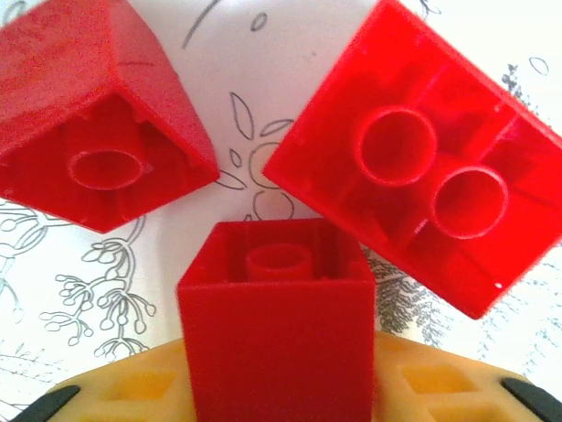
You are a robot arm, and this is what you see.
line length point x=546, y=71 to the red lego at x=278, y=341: 0.076 m
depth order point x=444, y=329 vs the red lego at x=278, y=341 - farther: Point x=444, y=329
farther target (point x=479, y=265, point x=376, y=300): Point x=376, y=300
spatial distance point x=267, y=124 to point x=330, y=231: 0.027 m
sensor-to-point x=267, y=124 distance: 0.079 m
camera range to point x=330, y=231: 0.078 m
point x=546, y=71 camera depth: 0.073 m
